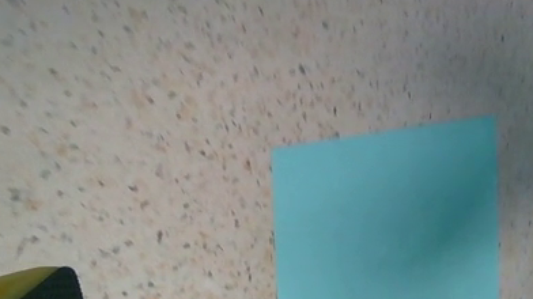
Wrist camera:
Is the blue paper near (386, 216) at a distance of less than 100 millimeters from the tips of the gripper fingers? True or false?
false
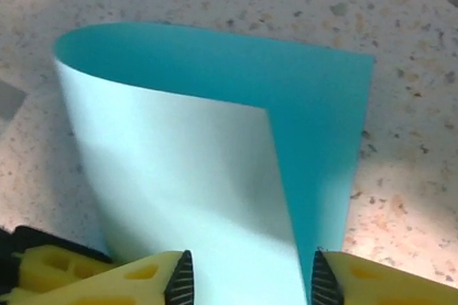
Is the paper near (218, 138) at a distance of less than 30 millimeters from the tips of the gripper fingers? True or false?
false
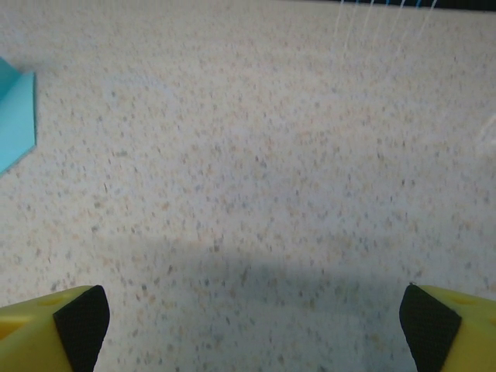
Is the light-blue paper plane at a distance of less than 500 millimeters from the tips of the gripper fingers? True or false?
true
